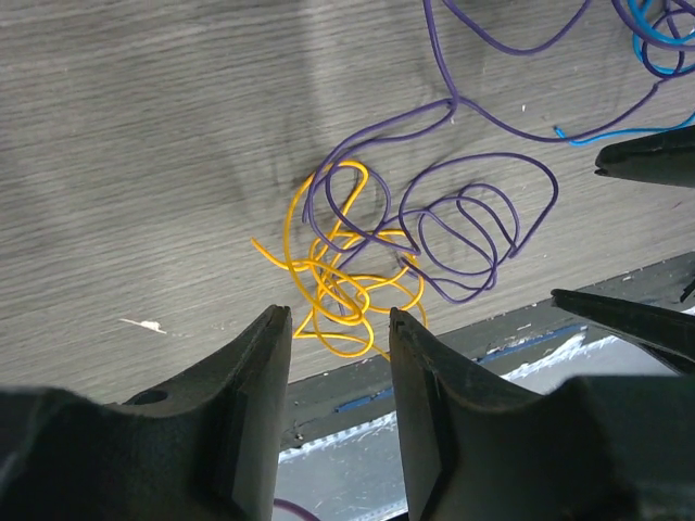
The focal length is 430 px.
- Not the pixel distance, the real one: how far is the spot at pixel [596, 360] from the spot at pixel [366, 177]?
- Around 41.8 centimeters.
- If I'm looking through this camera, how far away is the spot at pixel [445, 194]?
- I'd say 20.6 centimeters.
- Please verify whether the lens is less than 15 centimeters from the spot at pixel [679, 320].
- yes
